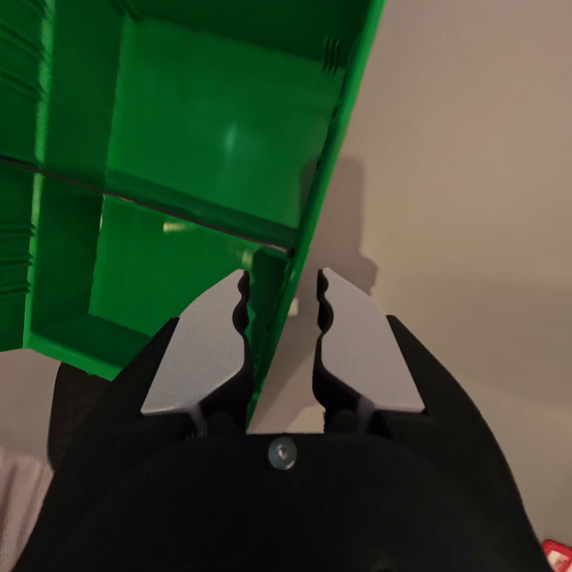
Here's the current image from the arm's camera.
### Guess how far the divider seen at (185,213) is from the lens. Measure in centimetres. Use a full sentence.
From the viewpoint of this photo, the divider seen at (185,213) is 19.5 centimetres away.

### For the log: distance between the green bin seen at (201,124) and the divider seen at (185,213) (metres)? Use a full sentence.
The distance from the green bin seen at (201,124) to the divider seen at (185,213) is 0.075 metres.

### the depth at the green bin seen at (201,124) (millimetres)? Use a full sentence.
Seen from the camera, the green bin seen at (201,124) lies at a depth of 197 millimetres.

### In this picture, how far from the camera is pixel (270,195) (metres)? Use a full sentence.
From the lens, pixel (270,195) is about 0.200 metres away.

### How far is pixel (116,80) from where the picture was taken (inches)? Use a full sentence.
Pixel (116,80) has a depth from the camera of 7.9 inches.

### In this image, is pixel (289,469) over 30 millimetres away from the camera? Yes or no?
yes

